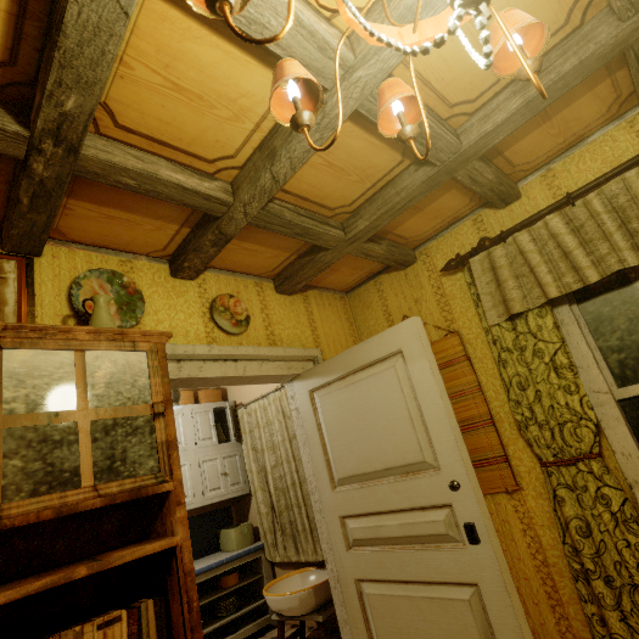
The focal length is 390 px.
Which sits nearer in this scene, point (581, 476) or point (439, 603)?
point (439, 603)

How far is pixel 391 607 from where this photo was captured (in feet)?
7.04

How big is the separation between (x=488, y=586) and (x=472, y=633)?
0.88ft

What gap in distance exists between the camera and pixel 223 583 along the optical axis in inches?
154

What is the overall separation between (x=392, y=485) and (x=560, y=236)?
1.75 meters

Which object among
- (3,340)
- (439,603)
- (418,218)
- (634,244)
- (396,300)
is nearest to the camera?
(3,340)

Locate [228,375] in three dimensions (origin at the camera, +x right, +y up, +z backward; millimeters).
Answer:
(-573, -356, -2417)

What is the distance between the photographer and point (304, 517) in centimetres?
374

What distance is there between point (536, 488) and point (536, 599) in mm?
689

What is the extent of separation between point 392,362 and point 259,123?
1417 millimetres

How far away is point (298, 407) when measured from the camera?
2820 mm

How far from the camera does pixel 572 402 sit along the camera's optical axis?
88.9 inches

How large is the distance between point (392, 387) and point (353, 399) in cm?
31

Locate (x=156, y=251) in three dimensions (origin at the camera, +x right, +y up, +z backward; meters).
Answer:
(-1.01, 0.41, -2.41)

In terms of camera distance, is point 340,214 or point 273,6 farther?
point 340,214

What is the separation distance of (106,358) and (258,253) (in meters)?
1.38

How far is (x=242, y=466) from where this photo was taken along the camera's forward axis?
4594 millimetres

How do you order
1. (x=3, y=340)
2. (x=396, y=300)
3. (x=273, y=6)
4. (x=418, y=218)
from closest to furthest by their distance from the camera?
1. (x=273, y=6)
2. (x=3, y=340)
3. (x=418, y=218)
4. (x=396, y=300)

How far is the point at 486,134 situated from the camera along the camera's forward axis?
2002mm

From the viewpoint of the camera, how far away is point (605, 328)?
236 cm

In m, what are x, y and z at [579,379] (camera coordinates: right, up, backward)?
(1.51, -0.35, -2.27)

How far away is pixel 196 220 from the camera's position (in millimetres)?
2240

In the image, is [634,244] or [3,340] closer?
[3,340]
